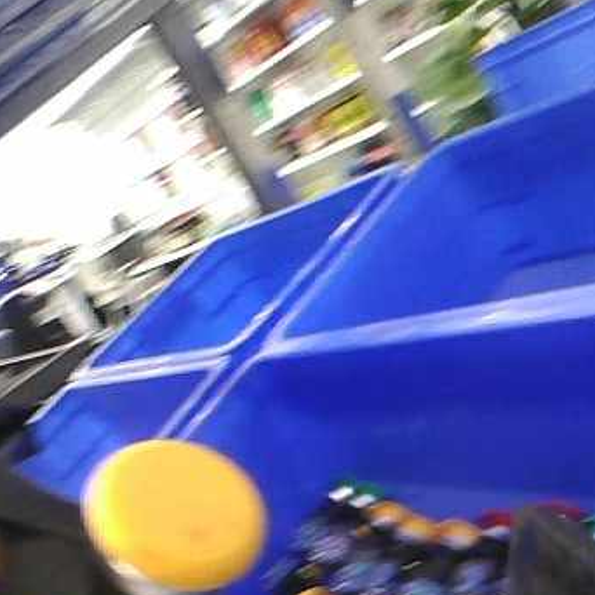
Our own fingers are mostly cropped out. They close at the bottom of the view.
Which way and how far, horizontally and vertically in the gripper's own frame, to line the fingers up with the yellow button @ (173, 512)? 0.7 in left, 0.9 in down
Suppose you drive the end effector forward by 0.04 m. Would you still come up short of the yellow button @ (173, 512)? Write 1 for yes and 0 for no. 1
